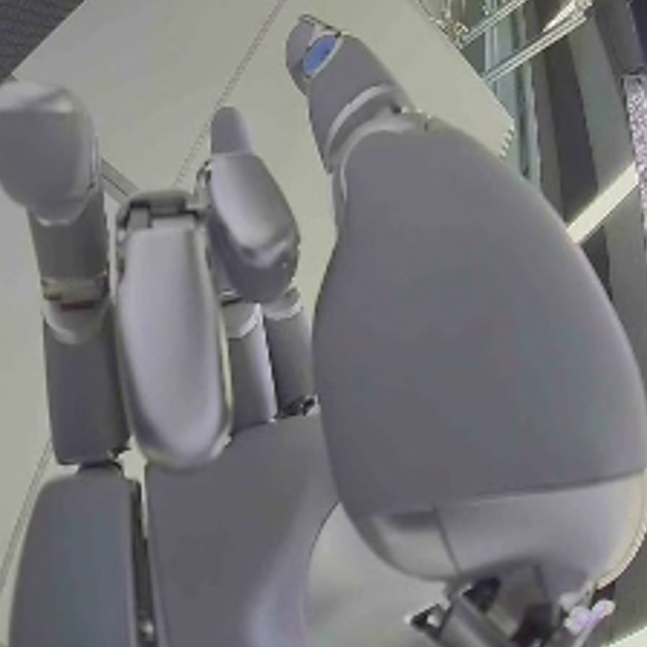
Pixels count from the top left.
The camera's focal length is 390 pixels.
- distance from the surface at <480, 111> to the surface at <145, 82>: 1153mm.
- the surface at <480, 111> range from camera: 1268mm.
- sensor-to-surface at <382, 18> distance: 1110mm.
